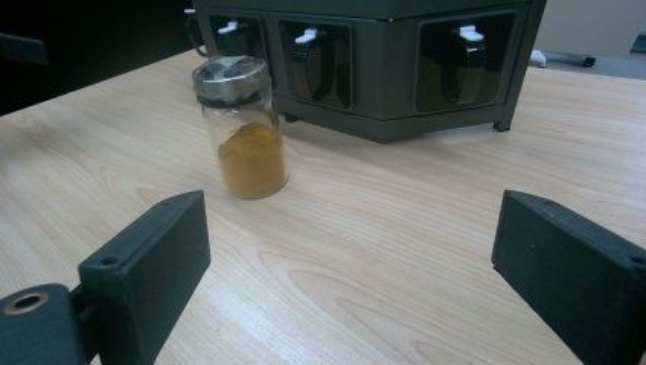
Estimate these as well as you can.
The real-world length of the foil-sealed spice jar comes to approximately 12 cm.
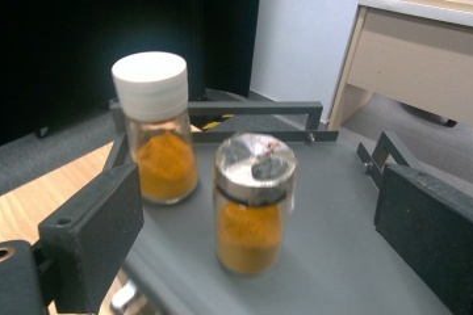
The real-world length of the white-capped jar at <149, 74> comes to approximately 14 cm.
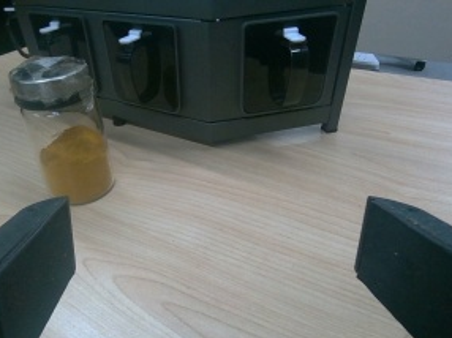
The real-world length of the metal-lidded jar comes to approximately 12 cm.
